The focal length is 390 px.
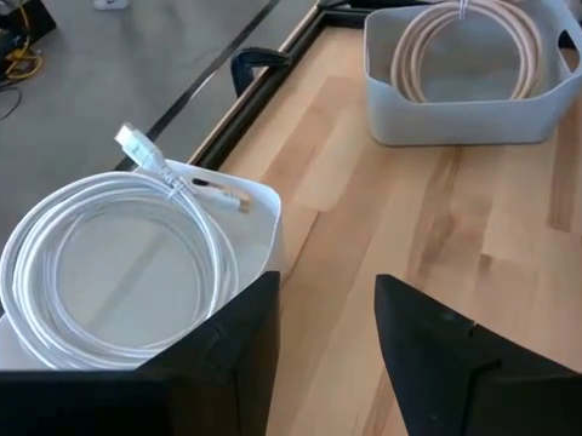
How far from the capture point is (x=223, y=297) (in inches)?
10.80

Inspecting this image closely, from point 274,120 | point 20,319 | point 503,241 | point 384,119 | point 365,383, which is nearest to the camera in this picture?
point 20,319

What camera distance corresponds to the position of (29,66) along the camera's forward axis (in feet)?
7.60

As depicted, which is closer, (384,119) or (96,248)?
(96,248)

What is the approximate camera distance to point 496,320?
0.29 m

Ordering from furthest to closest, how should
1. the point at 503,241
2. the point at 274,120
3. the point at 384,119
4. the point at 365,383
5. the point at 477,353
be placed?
the point at 274,120 → the point at 384,119 → the point at 503,241 → the point at 365,383 → the point at 477,353

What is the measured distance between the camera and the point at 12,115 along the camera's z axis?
199.8 cm

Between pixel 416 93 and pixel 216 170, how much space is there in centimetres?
22.3

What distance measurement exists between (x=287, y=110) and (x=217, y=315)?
0.42 meters

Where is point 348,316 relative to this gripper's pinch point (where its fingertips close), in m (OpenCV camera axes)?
(0.035, 0.058, 0.202)

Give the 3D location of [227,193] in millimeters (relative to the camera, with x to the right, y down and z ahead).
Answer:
(-49, -19, 305)

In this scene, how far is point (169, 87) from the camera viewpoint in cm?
196.5

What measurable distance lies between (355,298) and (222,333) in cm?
26.0

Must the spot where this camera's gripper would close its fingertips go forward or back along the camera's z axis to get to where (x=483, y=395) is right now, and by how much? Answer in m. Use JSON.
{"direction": "back", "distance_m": 0.054}

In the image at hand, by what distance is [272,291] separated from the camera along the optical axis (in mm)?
93

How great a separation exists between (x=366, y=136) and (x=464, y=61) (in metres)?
0.14

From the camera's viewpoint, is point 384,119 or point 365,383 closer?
point 365,383

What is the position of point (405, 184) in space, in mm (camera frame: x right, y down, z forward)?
(110, -32, 376)

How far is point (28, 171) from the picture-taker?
1.70m

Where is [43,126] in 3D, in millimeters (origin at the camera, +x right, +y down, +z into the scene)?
(-1201, -443, 1897)

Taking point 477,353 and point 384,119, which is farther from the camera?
point 384,119

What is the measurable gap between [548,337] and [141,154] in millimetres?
320

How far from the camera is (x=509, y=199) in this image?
345mm

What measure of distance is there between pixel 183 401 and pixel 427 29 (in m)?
0.44

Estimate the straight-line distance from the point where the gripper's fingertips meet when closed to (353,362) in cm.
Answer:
20.3

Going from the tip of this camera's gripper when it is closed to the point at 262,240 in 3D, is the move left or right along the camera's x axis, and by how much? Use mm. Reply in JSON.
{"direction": "left", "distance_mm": 32}

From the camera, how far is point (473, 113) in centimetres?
35.5
